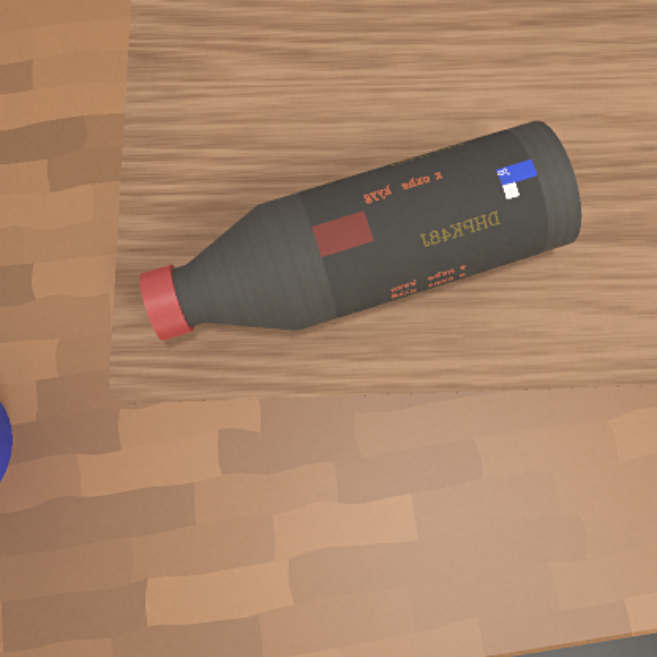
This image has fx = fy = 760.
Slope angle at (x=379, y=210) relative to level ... 3°
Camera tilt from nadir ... 12°
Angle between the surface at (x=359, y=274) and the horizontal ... 43°
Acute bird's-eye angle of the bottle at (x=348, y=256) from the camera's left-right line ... 18°
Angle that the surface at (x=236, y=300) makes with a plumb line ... 44°
